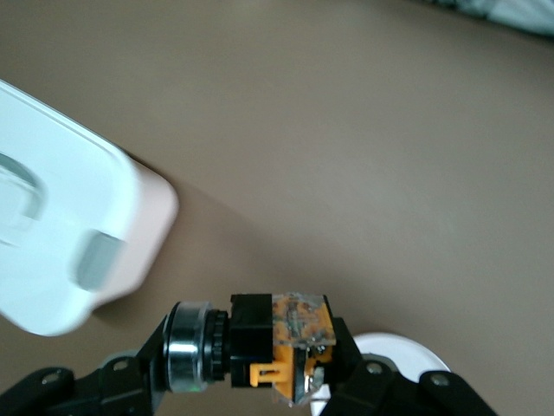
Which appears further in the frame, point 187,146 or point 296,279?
point 187,146

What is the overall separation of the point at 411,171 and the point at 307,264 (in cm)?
18.8

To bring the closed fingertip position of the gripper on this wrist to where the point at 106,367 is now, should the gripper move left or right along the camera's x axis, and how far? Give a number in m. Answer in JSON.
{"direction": "left", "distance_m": 0.046}

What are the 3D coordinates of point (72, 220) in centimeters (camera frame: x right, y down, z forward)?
(-23.5, 1.2, 37.7)

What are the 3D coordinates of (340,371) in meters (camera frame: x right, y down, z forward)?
(0.022, 0.059, 0.122)

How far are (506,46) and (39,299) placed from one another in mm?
652

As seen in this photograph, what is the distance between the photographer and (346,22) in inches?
18.83

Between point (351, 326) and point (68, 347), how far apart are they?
46.3 centimetres

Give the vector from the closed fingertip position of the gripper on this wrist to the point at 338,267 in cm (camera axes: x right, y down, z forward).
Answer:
(9.2, 1.9, 29.3)

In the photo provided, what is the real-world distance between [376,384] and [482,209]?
0.39m

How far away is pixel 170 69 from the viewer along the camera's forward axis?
54.0 centimetres

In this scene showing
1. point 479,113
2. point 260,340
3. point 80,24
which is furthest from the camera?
point 80,24

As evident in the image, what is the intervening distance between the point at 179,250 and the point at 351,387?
450 mm

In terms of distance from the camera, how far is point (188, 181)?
0.52 meters

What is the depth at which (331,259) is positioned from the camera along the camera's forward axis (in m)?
0.46

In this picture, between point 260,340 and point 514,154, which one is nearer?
point 260,340

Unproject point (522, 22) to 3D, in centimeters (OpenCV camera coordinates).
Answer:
(30.6, -23.5, 41.8)

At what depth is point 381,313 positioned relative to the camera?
0.44 meters

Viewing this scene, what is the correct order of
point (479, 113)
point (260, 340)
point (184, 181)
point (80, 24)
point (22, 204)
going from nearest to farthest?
point (260, 340) → point (22, 204) → point (479, 113) → point (184, 181) → point (80, 24)

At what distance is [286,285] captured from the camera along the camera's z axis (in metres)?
0.47

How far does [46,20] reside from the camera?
60.7cm

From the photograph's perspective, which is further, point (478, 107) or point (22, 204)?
point (478, 107)

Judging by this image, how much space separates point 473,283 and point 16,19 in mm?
887

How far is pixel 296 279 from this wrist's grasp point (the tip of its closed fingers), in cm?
31.0

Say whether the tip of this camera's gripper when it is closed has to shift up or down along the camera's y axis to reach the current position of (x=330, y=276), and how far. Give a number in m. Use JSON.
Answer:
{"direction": "down", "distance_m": 0.031}

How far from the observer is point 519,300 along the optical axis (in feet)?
1.32

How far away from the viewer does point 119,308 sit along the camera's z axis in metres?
0.53
